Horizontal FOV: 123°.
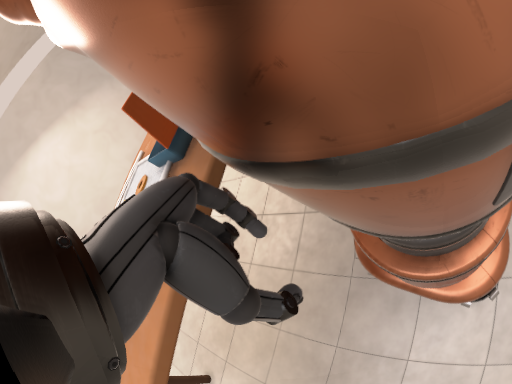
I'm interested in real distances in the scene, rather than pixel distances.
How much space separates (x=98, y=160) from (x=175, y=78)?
3.635 m

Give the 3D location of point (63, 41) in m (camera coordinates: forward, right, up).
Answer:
(0.096, -0.124, 0.097)

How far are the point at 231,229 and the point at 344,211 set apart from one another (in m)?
0.069

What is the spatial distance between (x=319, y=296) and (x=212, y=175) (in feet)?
2.602

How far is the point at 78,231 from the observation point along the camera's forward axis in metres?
2.606

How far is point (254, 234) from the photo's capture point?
166 mm

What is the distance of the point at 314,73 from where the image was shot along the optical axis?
48mm

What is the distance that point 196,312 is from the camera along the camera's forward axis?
57.10 inches

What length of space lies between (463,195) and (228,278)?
0.349ft

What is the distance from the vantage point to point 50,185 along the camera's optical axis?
2368 mm

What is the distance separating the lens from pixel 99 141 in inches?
114.96

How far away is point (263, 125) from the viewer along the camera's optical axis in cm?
7.2

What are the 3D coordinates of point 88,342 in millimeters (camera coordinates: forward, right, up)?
(31, -32, -29)

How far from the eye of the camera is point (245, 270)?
1.321 meters

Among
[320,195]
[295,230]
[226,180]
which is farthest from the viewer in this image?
[226,180]

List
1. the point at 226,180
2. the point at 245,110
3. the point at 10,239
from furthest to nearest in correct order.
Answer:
the point at 226,180 > the point at 245,110 > the point at 10,239

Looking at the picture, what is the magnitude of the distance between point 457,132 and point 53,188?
3.626 meters

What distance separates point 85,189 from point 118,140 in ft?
2.922

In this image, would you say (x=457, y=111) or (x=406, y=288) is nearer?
(x=457, y=111)

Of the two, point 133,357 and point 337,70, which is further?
point 133,357

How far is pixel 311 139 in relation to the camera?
70 millimetres

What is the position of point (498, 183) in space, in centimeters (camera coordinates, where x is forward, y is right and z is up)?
(7.0, 11.2, 0.4)
